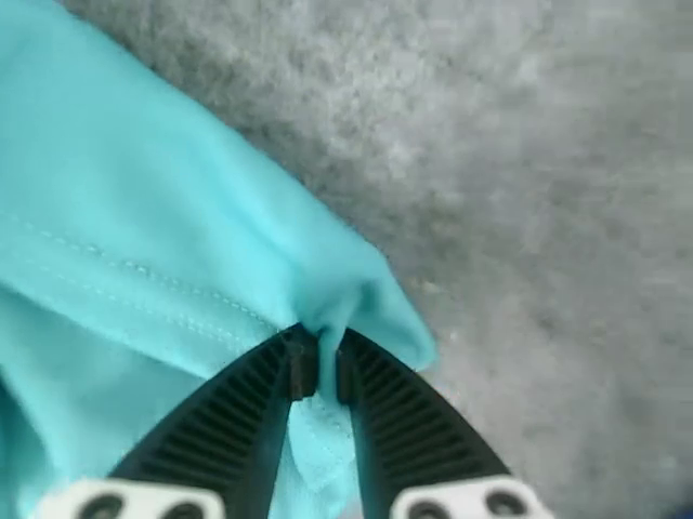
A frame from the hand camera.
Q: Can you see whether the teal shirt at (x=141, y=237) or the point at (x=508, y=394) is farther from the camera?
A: the point at (x=508, y=394)
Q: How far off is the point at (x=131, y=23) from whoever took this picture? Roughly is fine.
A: 11cm
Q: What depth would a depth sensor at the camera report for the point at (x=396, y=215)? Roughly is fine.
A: 13cm
